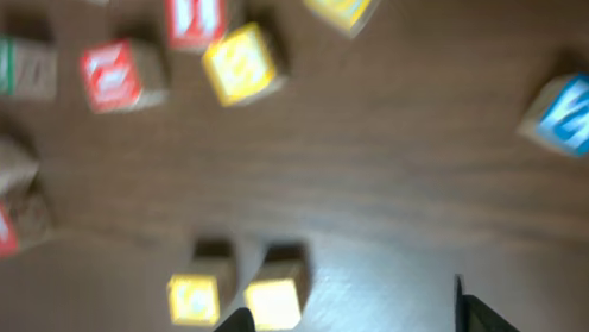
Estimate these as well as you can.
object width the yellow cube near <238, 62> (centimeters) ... 3.5
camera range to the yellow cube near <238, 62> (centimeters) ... 20.4
